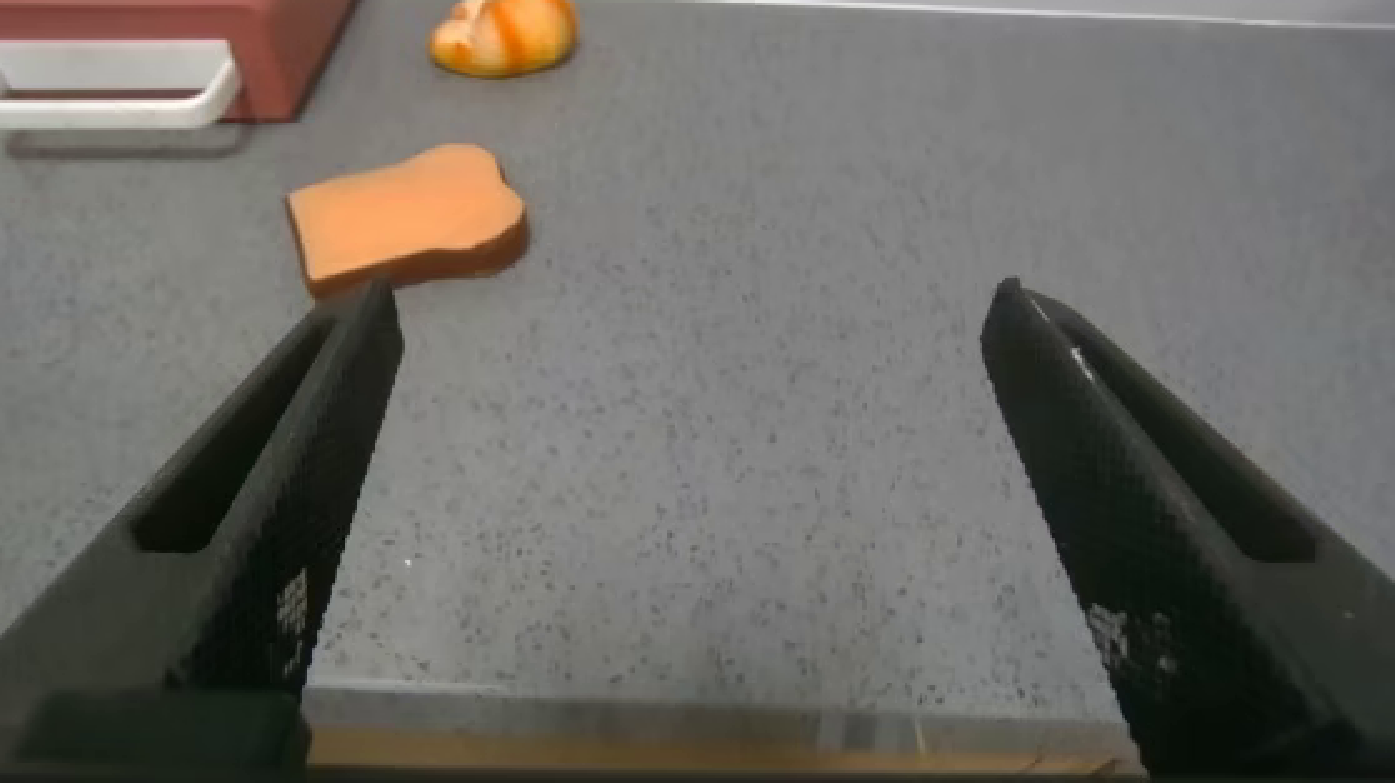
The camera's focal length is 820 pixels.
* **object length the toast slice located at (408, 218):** 12 cm
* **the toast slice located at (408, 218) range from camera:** 42 cm
